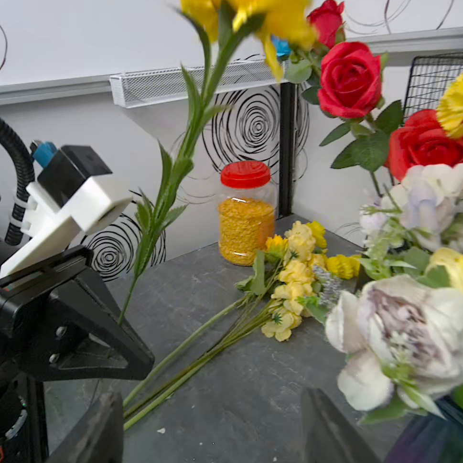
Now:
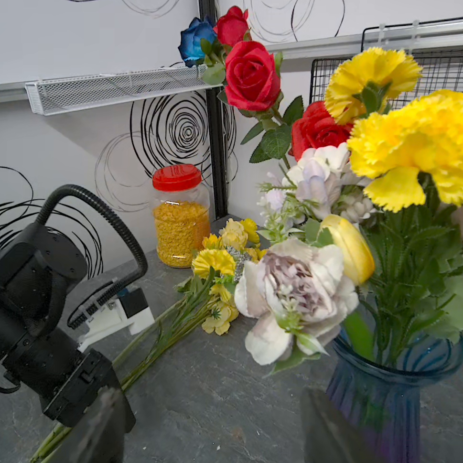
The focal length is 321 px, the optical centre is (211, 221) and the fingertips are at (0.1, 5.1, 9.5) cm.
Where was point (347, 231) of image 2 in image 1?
out of view
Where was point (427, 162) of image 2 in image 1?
out of view
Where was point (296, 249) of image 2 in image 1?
[404, 286]
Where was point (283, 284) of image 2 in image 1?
[393, 329]
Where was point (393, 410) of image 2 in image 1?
out of view
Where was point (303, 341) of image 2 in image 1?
[412, 396]
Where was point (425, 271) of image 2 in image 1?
out of view
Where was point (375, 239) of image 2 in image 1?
out of view
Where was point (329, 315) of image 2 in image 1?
[448, 373]
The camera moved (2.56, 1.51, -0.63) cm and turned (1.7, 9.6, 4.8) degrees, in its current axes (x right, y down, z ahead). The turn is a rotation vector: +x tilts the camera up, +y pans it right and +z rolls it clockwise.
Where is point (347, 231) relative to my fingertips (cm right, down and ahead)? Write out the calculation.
In image 1: out of view, so can't triangulate
Depth by eye ≈ 20.6 cm
Right of the camera = (x - centre x) * depth / focal length = (347 - 211) * 20.6 / 321 = 8.7 cm
Down from the camera = (y - centre y) * depth / focal length = (231 - 221) * 20.6 / 321 = 0.6 cm
From the fingertips = (right, down, depth) - fingertips = (8.7, 0.6, 20.6) - (0.1, 5.1, 9.5) = (8.6, -4.5, 11.1) cm
Would the fingertips close on that exact spot? no
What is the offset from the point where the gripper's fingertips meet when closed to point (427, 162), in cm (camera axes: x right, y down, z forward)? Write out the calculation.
In image 1: out of view, so can't triangulate
Depth by eye ≈ 15.5 cm
Right of the camera ≈ 10.5 cm
Down from the camera ≈ -2.7 cm
From the fingertips = (right, down, depth) - fingertips = (10.5, -2.7, 15.5) - (0.1, 5.1, 9.5) = (10.4, -7.8, 6.0) cm
Would the fingertips close on that exact spot? no
